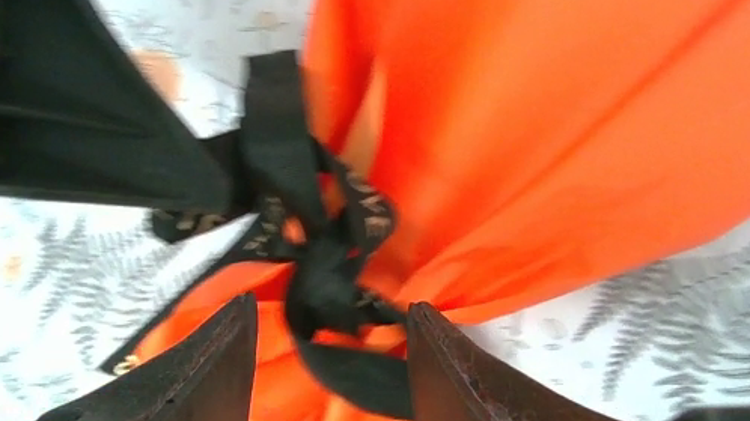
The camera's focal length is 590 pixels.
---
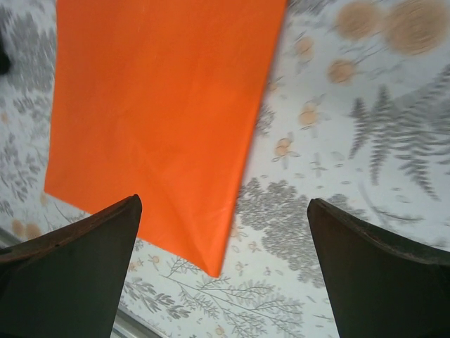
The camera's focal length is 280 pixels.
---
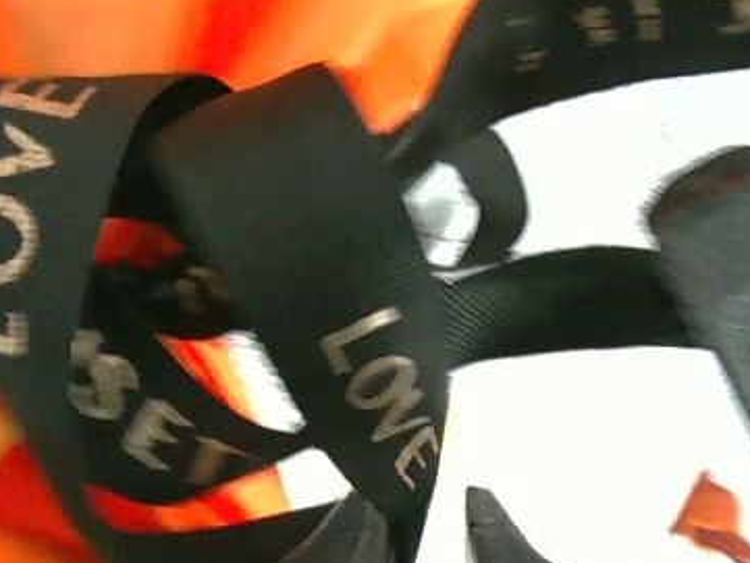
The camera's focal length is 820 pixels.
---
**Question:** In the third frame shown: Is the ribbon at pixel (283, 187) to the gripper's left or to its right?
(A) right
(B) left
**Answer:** B

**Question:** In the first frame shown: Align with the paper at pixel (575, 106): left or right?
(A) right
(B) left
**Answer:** A

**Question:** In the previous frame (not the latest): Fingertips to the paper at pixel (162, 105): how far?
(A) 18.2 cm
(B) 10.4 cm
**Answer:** A

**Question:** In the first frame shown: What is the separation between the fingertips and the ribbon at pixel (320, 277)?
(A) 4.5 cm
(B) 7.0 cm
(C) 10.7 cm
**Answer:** B

